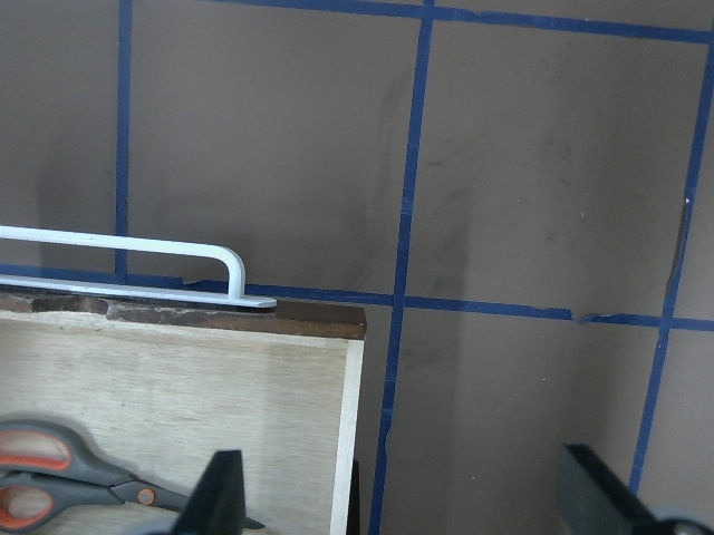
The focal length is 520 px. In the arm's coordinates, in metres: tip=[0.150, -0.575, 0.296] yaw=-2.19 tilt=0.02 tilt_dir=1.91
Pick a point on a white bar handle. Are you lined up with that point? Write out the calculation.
White bar handle: pixel (8, 233)
Going straight down, the gripper lands at: (378, 295)
Error right in the picture: about -0.222 m
Error up in the picture: about 0.067 m
Picture right, in the arm's axes = (cos(yaw), sin(yaw)) = (cos(-2.19), sin(-2.19)) = (-0.580, -0.814)
Picture up, in the arm's axes = (-sin(yaw), cos(yaw)) = (0.814, -0.580)
Move = error right * picture right + error up * picture up = -0.222 * (-0.580, -0.814) + 0.067 * (0.814, -0.580) = (0.183, 0.142) m
New position = tip + move = (0.150, -0.575) + (0.183, 0.142) = (0.333, -0.433) m
Distance to move = sqrt(0.183^2 + 0.142^2) = 0.232 m
Lined up (within 0.02 m)? 0.232 >= 0.02, so no
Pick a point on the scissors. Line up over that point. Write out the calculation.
Scissors: pixel (56, 476)
Going straight down, the gripper lands at: (378, 295)
Error right in the picture: about -0.221 m
Error up in the picture: about -0.098 m
Picture right, in the arm's axes = (cos(yaw), sin(yaw)) = (cos(-2.19), sin(-2.19)) = (-0.580, -0.814)
Picture up, in the arm's axes = (-sin(yaw), cos(yaw)) = (0.814, -0.580)
Move = error right * picture right + error up * picture up = -0.221 * (-0.580, -0.814) + (-0.098) * (0.814, -0.580) = (0.048, 0.237) m
New position = tip + move = (0.150, -0.575) + (0.048, 0.237) = (0.198, -0.338) m
Distance to move = sqrt(0.048^2 + 0.237^2) = 0.242 m
Already lined up (within 0.02 m)? 0.242 >= 0.02, so no
